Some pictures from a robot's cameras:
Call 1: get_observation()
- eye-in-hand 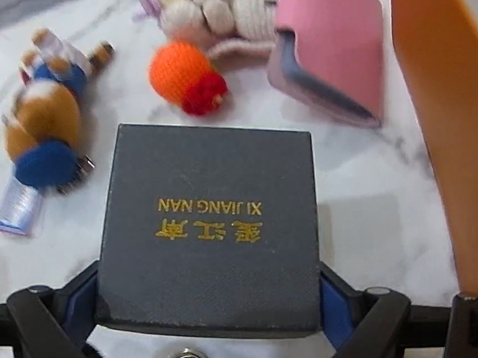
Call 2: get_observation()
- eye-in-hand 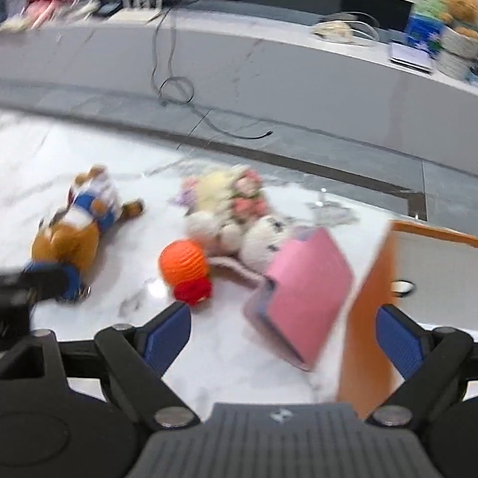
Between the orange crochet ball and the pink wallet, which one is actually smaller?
The orange crochet ball.

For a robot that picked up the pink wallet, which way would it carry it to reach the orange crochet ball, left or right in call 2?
Left.

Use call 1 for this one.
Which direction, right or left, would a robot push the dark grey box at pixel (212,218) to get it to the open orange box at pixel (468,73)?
Right.

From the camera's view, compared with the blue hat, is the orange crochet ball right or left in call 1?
Right.

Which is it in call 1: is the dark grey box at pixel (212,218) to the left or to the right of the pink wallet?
Left.

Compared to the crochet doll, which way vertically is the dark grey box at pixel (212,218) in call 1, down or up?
Down.

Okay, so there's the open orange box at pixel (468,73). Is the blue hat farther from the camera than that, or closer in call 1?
Farther.

